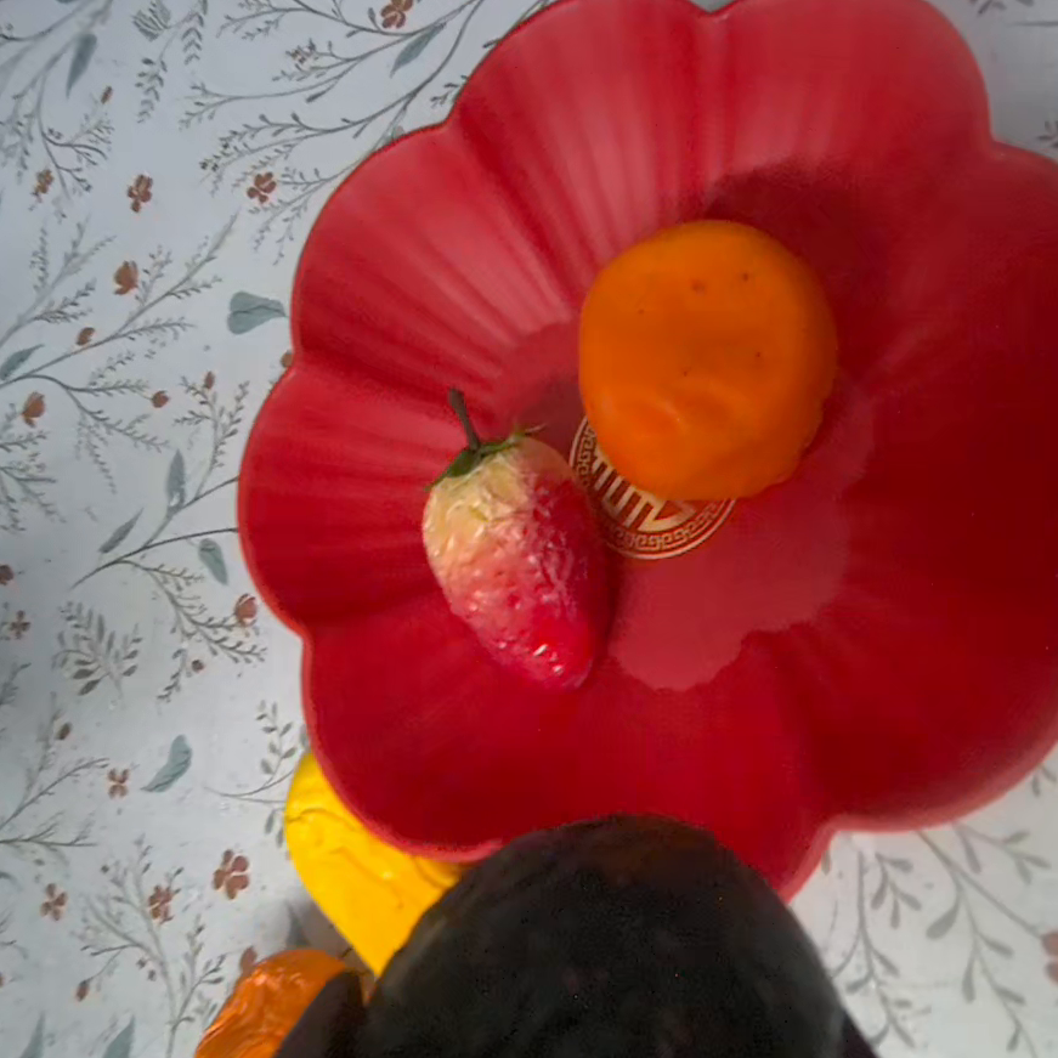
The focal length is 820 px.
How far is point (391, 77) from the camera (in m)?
0.34
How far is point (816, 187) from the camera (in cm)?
24.6
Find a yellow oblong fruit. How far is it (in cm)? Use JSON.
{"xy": [369, 884], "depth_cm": 23.8}
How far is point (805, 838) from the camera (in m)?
0.20
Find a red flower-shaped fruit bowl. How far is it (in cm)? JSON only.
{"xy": [848, 662], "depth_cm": 22.9}
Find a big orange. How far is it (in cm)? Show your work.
Pixel: (702, 328)
Edge pixels: (580, 360), (836, 360)
Span in pixels = 836 − 580 = 256 px
True span ≈ 6.4 cm
Distance from the camera = focal length × true span ÷ span in pixels = 820 × 6.4 ÷ 256 = 20.5 cm
